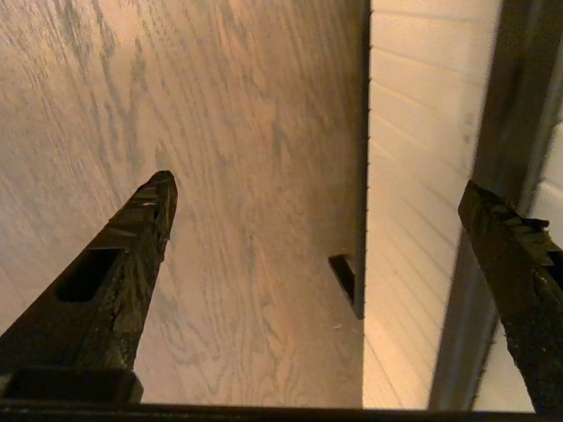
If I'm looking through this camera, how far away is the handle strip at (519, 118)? about 120 mm
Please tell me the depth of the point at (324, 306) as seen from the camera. about 533 mm
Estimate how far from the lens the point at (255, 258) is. about 466 mm
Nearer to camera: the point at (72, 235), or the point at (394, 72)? the point at (394, 72)
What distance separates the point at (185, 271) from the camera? about 451 mm
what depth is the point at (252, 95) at about 369 mm
